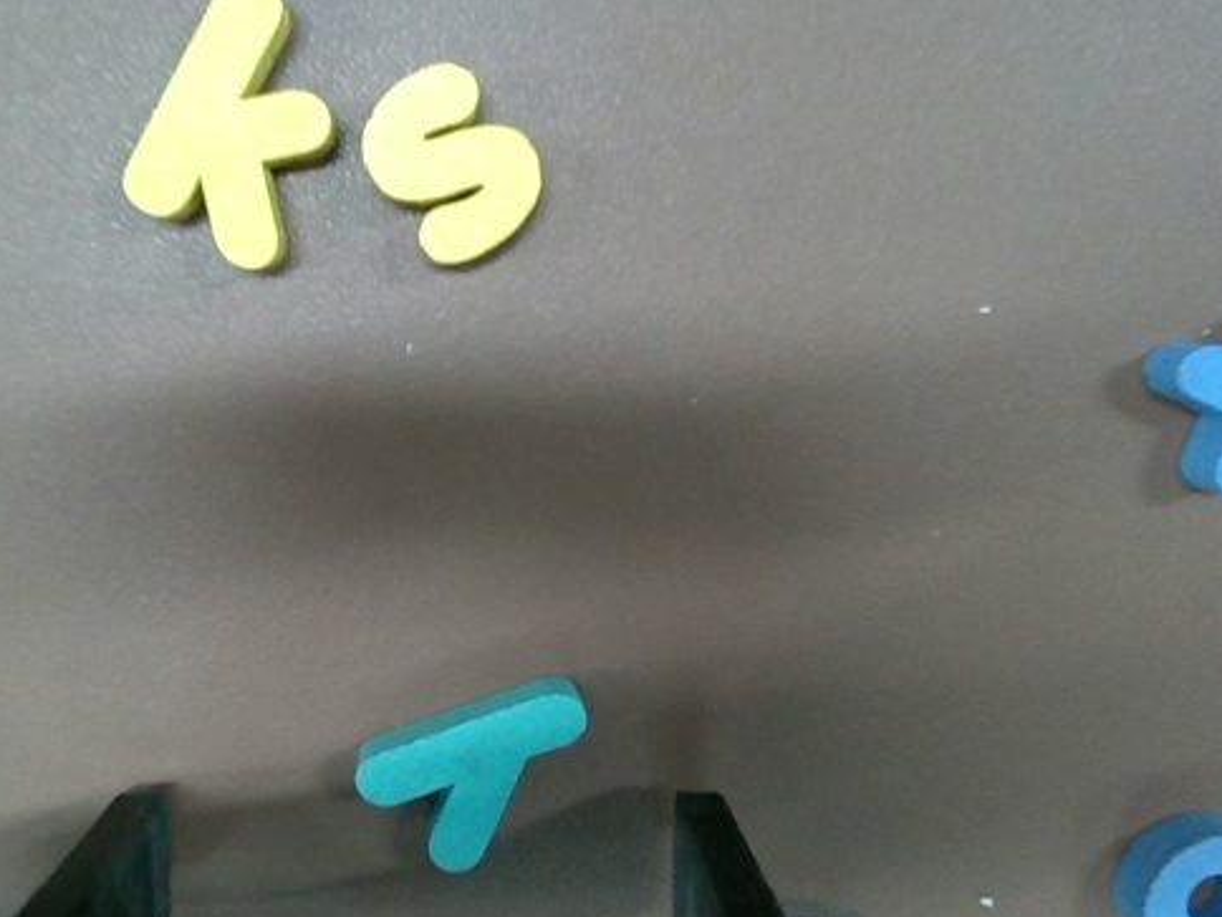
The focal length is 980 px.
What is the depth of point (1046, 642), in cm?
15.3
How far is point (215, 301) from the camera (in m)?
0.14
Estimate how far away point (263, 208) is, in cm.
13.0
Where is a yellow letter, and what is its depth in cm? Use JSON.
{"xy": [213, 140], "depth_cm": 12.8}
